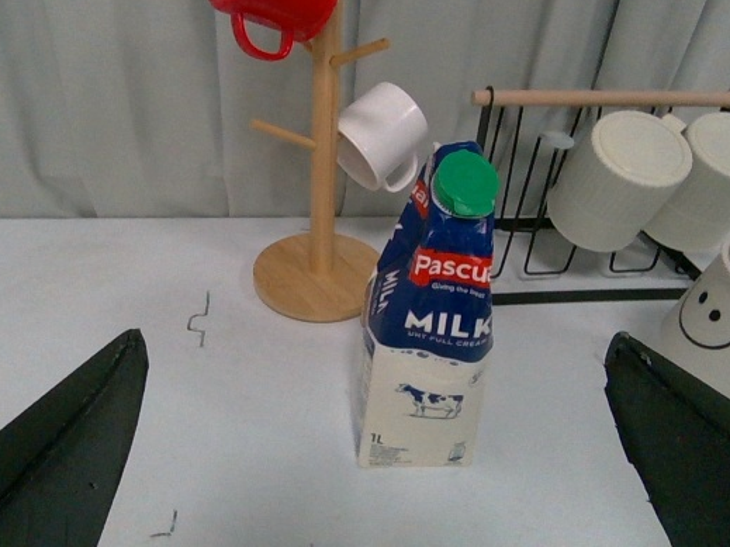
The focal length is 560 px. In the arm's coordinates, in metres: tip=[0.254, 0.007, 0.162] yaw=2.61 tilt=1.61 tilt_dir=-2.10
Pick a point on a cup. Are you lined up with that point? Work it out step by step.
Cup: pixel (722, 319)
Going straight down, the gripper lands: below the picture
Gap right in the picture ≈ 0.259 m
Gap up in the picture ≈ 0.206 m
Picture right, in the arm's axes = (cos(yaw), sin(yaw)) = (cos(2.61), sin(2.61)) = (-0.862, 0.507)
Picture up, in the arm's axes = (-sin(yaw), cos(yaw)) = (-0.507, -0.862)
Move = gap right × picture right + gap up × picture up = 0.259 × (-0.862, 0.507) + 0.206 × (-0.507, -0.862) = (-0.328, -0.046) m
Goal = tip + move = (0.254, 0.007) + (-0.328, -0.046) = (-0.074, -0.039) m
Length of the move = √((-0.328)² + (-0.046)²) = 0.331 m
Lined up (within 0.02 m)? 0.331 ≥ 0.02, so no
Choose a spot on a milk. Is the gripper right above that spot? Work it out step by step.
Milk: pixel (428, 322)
Going straight down, the gripper lands: below the picture
Gap right in the picture ≈ 0.052 m
Gap up in the picture ≈ 0.144 m
Picture right, in the arm's axes = (cos(yaw), sin(yaw)) = (cos(2.61), sin(2.61)) = (-0.862, 0.507)
Picture up, in the arm's axes = (-sin(yaw), cos(yaw)) = (-0.507, -0.862)
Move = gap right × picture right + gap up × picture up = 0.052 × (-0.862, 0.507) + 0.144 × (-0.507, -0.862) = (-0.118, -0.098) m
Goal = tip + move = (0.254, 0.007) + (-0.118, -0.098) = (0.136, -0.091) m
Length of the move = √((-0.118)² + (-0.098)²) = 0.153 m
Lined up (within 0.02 m)? 0.153 ≥ 0.02, so no
